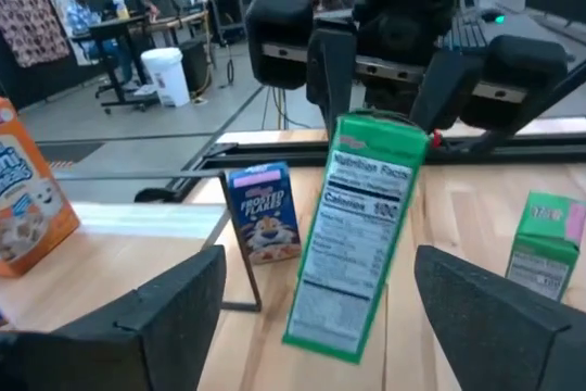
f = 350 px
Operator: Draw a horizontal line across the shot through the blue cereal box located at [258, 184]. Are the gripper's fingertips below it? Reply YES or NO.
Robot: YES
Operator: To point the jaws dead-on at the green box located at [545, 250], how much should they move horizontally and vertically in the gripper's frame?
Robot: 18 cm to the right and 7 cm down
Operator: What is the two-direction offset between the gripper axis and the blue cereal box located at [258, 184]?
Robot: 5 cm to the left and 7 cm down
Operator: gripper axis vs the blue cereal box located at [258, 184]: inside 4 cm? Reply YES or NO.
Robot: NO
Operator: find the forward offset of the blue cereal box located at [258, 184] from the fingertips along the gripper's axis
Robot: 29 cm
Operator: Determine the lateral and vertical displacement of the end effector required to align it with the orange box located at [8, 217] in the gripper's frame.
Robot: 23 cm to the left and 5 cm down
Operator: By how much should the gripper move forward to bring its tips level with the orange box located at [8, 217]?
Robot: 15 cm
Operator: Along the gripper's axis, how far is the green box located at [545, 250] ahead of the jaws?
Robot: 14 cm
